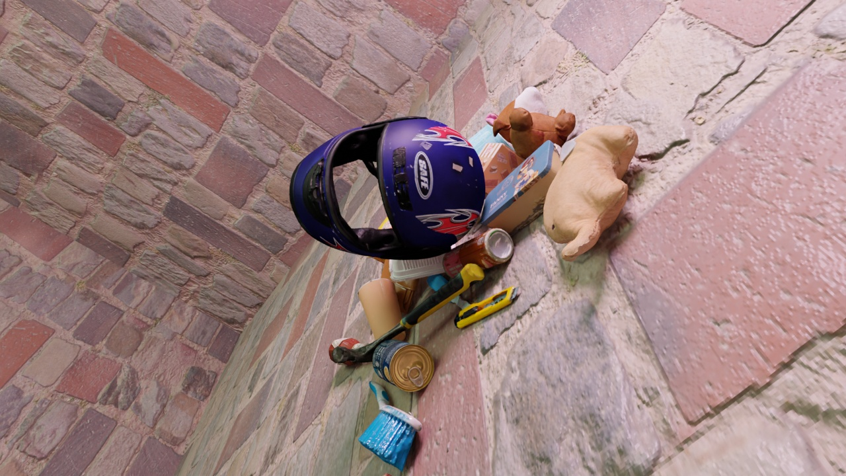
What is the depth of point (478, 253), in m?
1.006
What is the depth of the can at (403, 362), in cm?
101.7
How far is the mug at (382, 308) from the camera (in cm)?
120.9
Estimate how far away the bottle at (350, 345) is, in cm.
133.4
